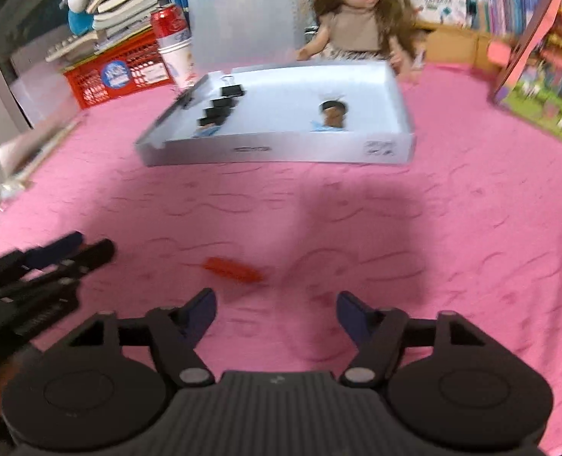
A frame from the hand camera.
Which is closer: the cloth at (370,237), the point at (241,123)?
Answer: the cloth at (370,237)
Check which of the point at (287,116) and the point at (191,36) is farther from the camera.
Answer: the point at (191,36)
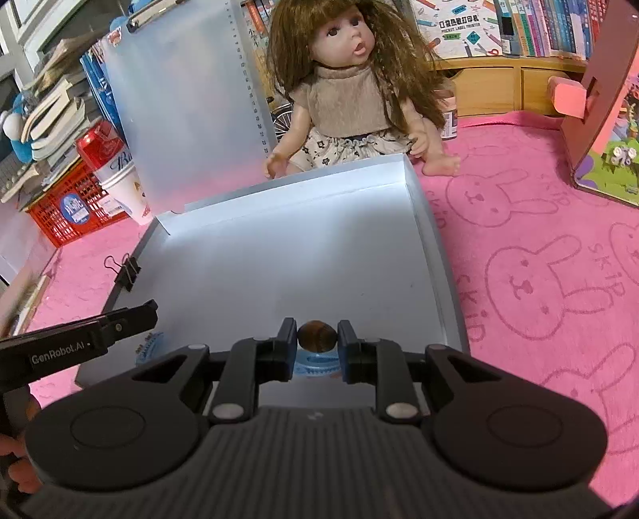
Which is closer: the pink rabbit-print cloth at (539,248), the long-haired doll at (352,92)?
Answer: the pink rabbit-print cloth
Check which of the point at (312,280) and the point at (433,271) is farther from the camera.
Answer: the point at (312,280)
